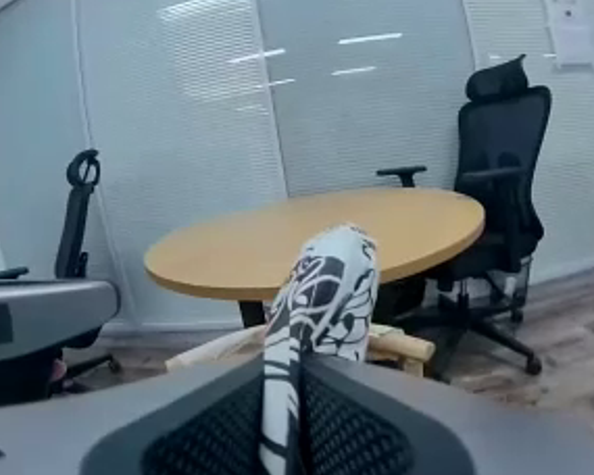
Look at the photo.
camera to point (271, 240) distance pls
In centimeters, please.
~78.1 centimeters

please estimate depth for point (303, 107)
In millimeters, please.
~1433 millimeters

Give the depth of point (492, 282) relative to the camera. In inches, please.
~45.6 inches

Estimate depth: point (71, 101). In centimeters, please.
~147.7 centimeters

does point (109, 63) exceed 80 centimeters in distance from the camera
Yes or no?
Yes

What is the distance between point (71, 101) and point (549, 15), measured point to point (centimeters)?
~274.6 centimeters

